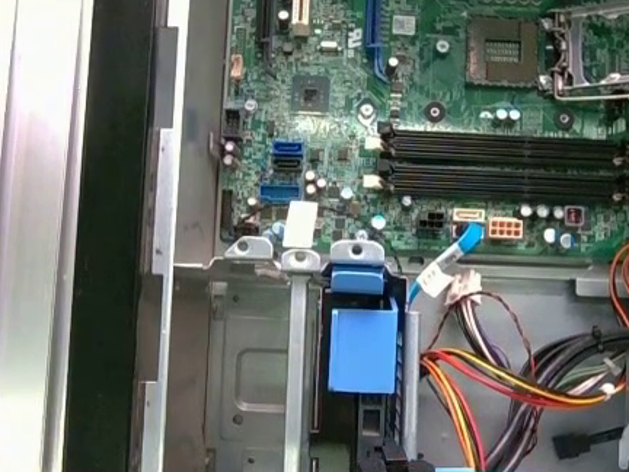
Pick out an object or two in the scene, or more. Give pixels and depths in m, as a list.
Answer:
- disk [363,348]: 0.176 m

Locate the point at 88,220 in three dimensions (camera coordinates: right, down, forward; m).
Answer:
(-0.065, -0.004, 0.172)

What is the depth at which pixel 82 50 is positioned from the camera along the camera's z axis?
36.1 cm

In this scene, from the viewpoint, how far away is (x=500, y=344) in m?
0.321

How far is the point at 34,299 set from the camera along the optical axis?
0.348m

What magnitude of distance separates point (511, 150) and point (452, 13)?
0.088 meters

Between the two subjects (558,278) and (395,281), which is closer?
(395,281)

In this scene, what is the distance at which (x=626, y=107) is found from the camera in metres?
0.320

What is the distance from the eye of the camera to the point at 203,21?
28.9cm

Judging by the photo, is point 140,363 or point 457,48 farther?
point 457,48

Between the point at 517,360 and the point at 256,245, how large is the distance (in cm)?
20.3

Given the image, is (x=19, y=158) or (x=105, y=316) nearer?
(x=105, y=316)

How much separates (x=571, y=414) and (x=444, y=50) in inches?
8.80

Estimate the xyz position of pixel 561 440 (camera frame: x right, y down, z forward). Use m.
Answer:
(0.143, 0.118, 0.316)

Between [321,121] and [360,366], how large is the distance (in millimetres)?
189

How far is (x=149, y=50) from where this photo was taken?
0.176 metres

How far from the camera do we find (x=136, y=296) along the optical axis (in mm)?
169

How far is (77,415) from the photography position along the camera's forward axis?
165 millimetres
